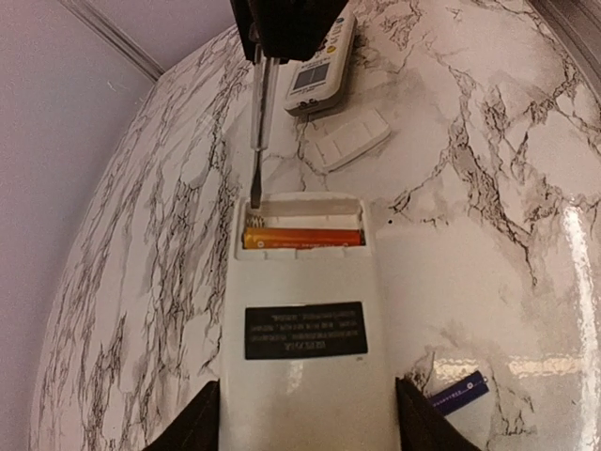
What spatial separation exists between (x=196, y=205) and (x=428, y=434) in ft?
0.84

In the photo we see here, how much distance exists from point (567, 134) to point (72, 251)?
656mm

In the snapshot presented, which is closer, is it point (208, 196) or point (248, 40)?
point (248, 40)

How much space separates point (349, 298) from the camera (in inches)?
3.89

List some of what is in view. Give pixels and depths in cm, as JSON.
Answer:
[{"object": "white remote control", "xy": [304, 376], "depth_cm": 8.5}, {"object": "dark blue battery", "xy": [458, 393], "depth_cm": 10.0}]

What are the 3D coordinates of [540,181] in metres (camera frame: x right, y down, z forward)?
(0.113, -0.024, 0.124)

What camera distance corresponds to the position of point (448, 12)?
0.21 meters

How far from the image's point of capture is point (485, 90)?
16.2 centimetres

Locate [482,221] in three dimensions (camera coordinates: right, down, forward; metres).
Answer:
(0.083, -0.005, 0.134)

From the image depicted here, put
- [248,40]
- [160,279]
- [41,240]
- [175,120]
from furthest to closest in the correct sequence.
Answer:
[41,240], [175,120], [160,279], [248,40]

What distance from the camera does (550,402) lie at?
0.09 meters

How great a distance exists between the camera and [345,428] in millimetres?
76

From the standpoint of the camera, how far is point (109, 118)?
0.59 meters

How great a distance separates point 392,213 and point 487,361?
88 mm

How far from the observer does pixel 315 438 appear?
75mm

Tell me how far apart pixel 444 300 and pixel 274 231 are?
0.261 ft

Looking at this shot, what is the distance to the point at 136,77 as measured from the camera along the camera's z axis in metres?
0.65

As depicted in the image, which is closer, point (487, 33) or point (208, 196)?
point (487, 33)
